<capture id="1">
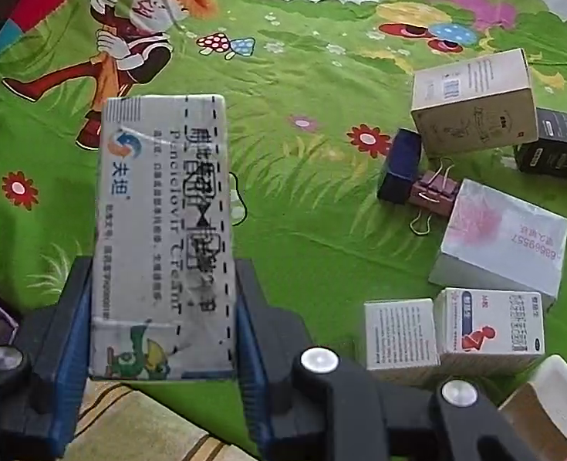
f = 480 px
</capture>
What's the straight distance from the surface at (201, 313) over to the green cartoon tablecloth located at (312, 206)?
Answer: about 25.3 cm
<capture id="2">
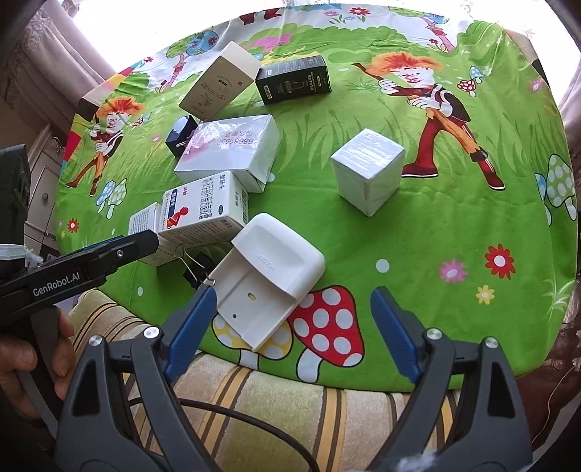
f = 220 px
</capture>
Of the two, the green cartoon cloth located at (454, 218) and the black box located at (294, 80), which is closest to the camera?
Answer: the green cartoon cloth
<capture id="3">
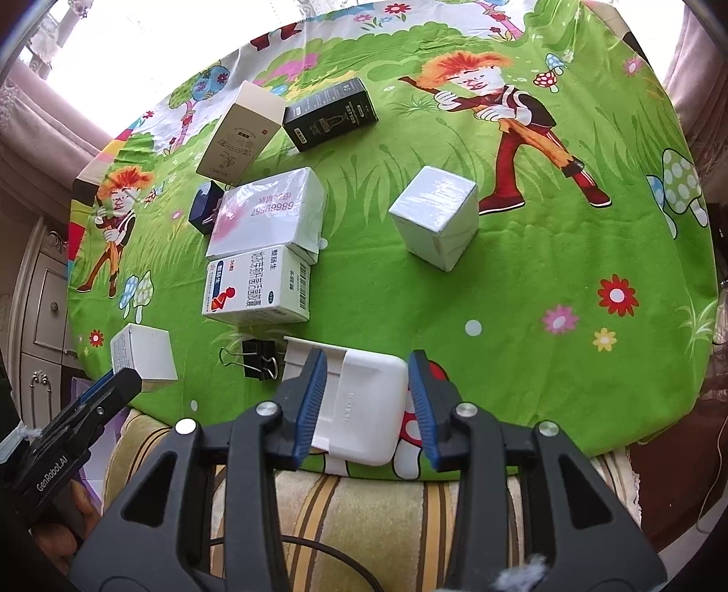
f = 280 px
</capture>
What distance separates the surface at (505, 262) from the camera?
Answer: about 16.1 cm
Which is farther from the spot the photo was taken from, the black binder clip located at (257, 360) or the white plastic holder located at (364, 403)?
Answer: the black binder clip
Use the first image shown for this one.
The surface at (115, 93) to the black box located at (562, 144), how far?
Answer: about 40.3 cm
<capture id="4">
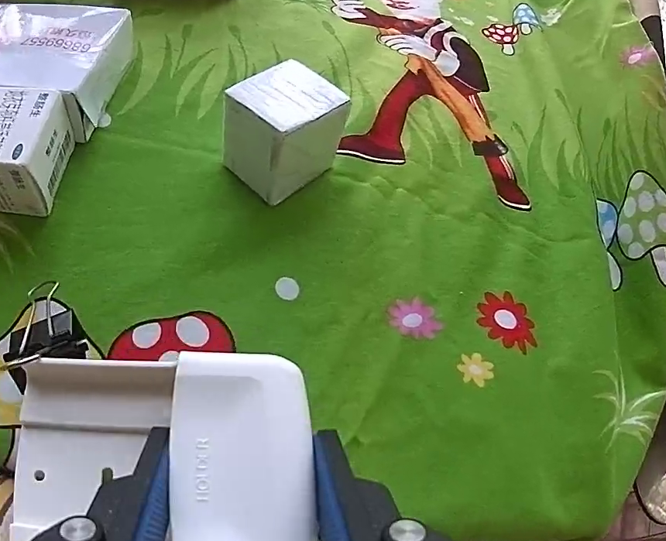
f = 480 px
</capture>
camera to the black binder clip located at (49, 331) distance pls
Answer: about 15.5 cm
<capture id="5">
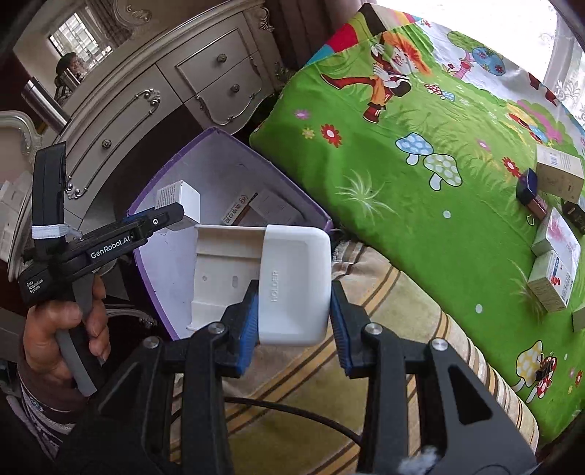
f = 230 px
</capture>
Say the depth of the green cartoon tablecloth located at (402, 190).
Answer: about 23.6 cm
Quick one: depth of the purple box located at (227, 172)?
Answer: about 45.6 cm
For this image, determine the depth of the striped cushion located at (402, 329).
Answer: about 13.9 cm
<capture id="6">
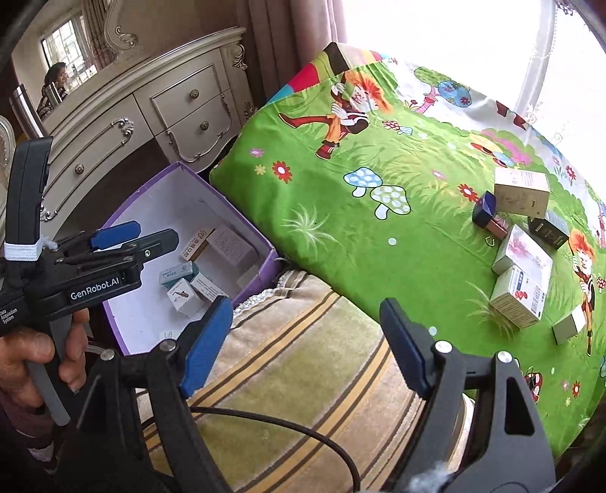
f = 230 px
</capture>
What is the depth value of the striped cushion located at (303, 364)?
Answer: about 14.2 cm
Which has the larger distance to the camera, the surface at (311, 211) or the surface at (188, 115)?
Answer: the surface at (188, 115)
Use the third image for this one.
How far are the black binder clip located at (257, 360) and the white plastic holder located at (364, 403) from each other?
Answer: about 7.8 cm
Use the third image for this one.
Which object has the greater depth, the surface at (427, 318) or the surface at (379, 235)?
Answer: the surface at (379, 235)
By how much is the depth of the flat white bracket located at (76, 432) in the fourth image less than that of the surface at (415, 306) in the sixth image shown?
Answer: 10.2 cm
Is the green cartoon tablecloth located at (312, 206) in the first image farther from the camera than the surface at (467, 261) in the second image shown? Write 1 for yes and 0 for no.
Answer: 1
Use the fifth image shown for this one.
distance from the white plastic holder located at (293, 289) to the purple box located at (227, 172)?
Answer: about 40.7 cm
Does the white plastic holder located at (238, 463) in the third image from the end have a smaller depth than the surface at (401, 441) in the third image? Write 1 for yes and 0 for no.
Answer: 1
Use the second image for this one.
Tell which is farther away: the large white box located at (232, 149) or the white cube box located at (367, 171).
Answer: the large white box
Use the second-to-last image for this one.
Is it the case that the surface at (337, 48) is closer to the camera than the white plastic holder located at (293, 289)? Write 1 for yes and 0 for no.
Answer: 0
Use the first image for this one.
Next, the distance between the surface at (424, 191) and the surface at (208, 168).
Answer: about 25.3 cm
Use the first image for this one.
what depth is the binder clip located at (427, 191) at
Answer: about 33.0 cm
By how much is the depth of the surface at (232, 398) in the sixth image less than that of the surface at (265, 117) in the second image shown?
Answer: 6.8 cm
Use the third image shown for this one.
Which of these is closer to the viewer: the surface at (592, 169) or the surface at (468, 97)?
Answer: the surface at (592, 169)
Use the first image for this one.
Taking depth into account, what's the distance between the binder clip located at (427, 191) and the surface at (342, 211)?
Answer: about 6.4 cm
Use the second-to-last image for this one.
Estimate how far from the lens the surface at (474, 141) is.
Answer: about 24.2 cm
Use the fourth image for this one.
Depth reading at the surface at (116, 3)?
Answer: about 24.2 cm
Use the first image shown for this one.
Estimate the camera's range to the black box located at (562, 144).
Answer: about 33.0 cm
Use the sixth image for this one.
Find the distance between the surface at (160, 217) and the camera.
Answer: about 41.7 cm
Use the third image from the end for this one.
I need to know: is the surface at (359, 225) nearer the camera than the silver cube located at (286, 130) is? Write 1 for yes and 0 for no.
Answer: 0
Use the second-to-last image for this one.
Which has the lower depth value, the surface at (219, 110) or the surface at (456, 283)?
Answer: the surface at (456, 283)
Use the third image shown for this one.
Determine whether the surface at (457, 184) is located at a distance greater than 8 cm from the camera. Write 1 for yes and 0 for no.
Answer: 1
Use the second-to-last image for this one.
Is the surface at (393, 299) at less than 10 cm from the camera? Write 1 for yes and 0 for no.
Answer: 0
